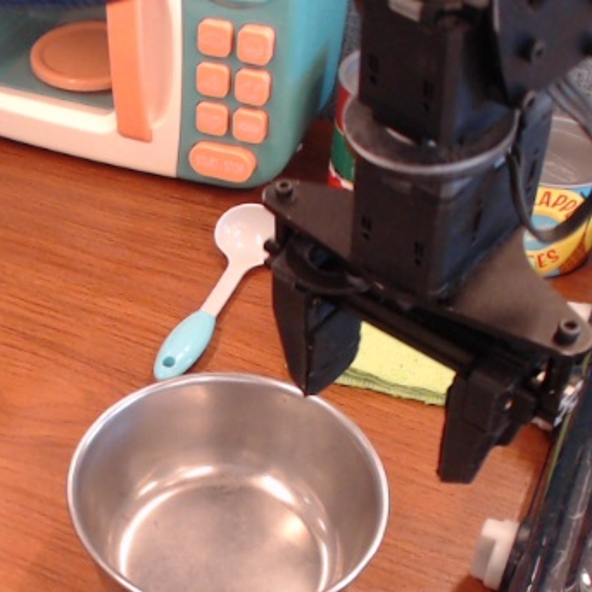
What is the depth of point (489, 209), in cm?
26.4
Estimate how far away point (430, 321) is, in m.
0.289
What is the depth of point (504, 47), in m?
0.211
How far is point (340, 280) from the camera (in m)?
0.304
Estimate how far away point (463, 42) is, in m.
0.215
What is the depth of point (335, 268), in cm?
30.7
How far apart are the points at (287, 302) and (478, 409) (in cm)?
6.6
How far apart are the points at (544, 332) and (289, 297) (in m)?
0.078
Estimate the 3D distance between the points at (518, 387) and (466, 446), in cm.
2.7
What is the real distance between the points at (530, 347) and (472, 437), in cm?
3.1
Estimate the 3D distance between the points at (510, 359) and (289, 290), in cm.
6.8
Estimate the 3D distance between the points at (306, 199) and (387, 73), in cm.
6.9
